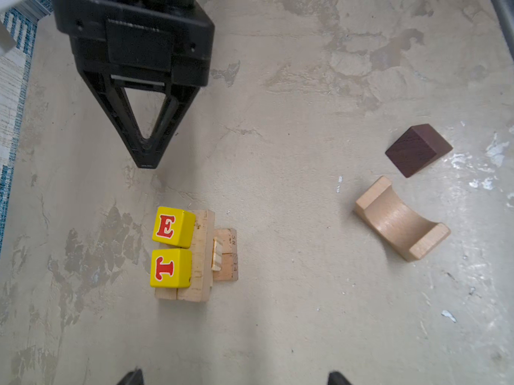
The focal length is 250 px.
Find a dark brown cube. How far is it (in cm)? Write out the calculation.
Position in the image: (420, 147)
Endpoints: (404, 133), (430, 163)
Apparent span = √((430 - 404)² + (163 - 133)²) = 40 px
Real span ≈ 3.1 cm
Depth = focal length · real span / apparent span = 250 · 3.1 / 40 = 19.4 cm
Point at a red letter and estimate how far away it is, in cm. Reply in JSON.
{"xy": [162, 267], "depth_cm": 20.9}
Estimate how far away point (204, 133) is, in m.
0.32
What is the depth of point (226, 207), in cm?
28.4
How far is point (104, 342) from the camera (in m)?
0.32
